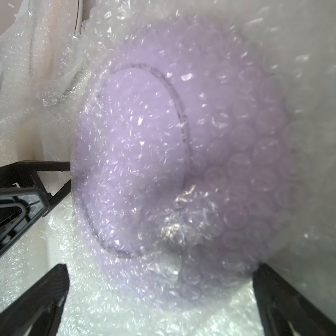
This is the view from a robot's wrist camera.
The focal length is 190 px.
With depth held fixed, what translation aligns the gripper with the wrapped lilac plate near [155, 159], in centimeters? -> 0.4 cm to the left and 4.1 cm up, then it's aligned.
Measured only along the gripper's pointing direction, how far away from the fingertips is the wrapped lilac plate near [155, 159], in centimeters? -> 3.8 cm along the approach axis.
